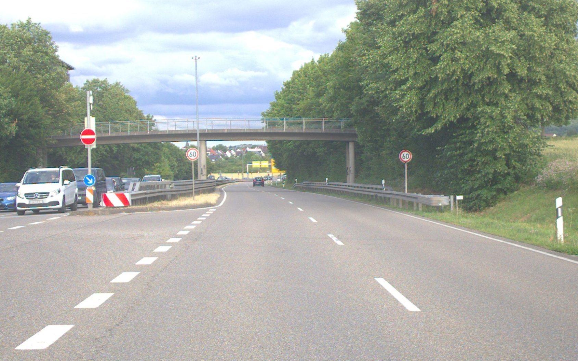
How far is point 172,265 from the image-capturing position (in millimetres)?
19071

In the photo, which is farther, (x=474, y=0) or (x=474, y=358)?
(x=474, y=0)

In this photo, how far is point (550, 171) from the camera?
45367 mm

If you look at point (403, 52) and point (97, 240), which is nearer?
point (97, 240)

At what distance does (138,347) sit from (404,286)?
6395mm

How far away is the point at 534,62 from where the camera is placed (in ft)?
152

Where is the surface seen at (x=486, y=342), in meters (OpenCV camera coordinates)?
(1.79, 1.46, 10.67)

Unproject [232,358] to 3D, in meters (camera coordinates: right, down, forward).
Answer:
(-0.46, 1.44, 9.55)

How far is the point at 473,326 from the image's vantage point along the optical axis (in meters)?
11.7

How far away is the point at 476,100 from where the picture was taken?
47.0 metres

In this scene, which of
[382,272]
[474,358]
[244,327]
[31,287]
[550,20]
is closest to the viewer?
[474,358]

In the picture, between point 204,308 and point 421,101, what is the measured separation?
34.9 m

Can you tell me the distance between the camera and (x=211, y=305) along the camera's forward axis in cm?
1342

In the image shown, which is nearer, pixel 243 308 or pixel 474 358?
pixel 474 358

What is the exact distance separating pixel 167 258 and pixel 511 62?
2769 centimetres

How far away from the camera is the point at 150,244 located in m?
24.8

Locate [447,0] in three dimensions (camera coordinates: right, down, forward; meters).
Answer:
(6.40, -7.21, 47.29)

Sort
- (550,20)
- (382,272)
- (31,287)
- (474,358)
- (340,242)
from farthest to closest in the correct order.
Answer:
(550,20) > (340,242) > (382,272) > (31,287) > (474,358)

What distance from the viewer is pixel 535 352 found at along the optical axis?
10.0 m

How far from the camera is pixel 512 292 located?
49.4 ft

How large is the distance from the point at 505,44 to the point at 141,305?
1357 inches

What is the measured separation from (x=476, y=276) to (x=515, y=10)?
32.6 m

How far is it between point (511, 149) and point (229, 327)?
118 ft
